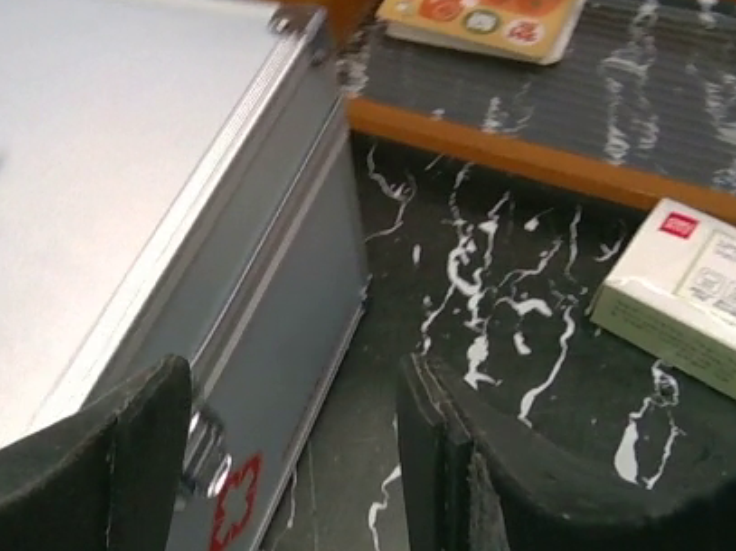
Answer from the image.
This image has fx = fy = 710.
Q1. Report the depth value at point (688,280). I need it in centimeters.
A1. 29.4 cm

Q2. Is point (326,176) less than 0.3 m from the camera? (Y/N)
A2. Y

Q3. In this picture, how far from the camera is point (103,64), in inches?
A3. 8.2 in

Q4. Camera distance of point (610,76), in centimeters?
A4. 40.7 cm

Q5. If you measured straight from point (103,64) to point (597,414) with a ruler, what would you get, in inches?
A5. 9.1 in

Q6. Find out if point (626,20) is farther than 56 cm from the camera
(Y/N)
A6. N

